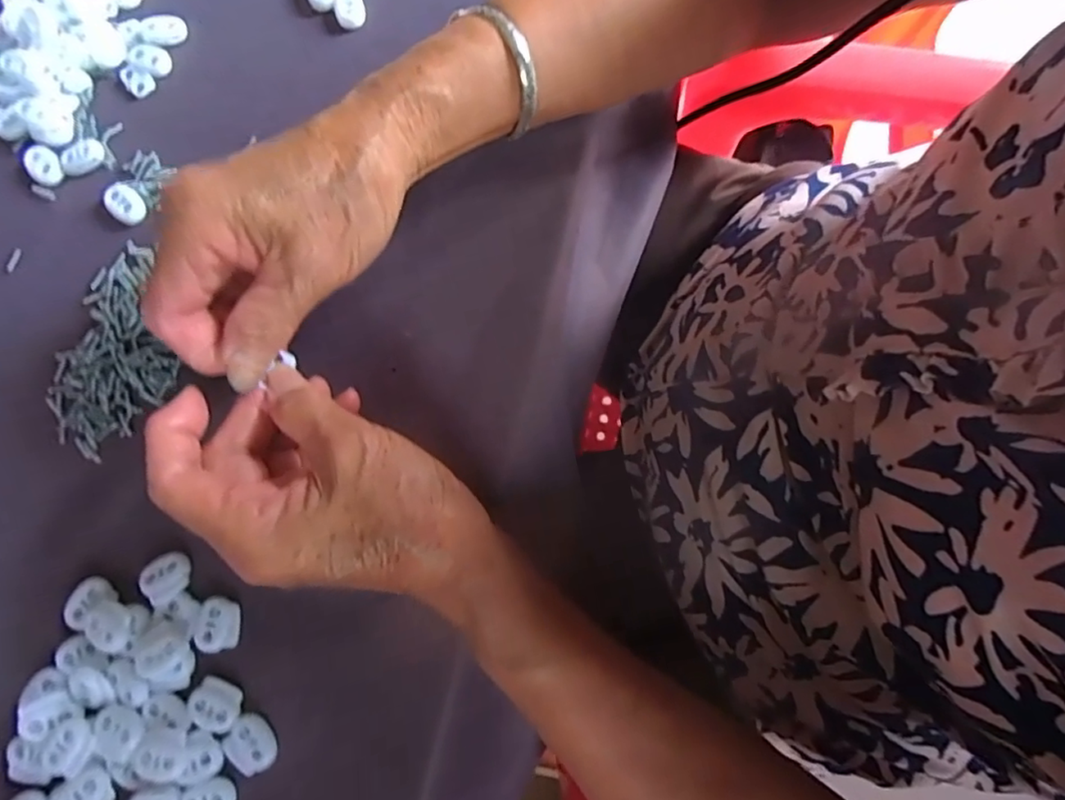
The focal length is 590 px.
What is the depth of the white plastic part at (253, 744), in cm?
24.8
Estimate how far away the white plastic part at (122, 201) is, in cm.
30.0
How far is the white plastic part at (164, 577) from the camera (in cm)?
26.1
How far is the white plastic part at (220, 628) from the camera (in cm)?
25.8
